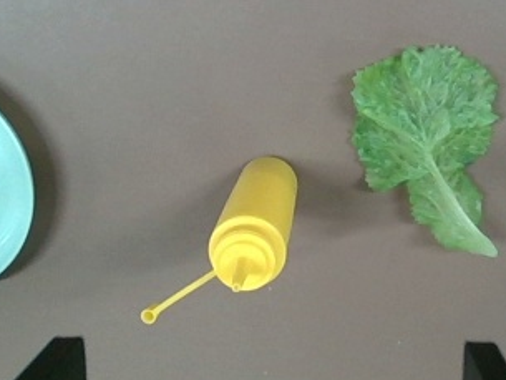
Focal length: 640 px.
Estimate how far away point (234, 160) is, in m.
0.523
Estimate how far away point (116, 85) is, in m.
0.512
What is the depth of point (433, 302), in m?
0.545
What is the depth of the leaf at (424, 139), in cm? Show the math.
Real size ≈ 13.9 cm
Edge pixels: (424, 47), (424, 224)
Apparent size = 224 - 47 = 177 px
Depth = focal length · real size / apparent size = 640 · 13.9 / 177 = 50.3 cm
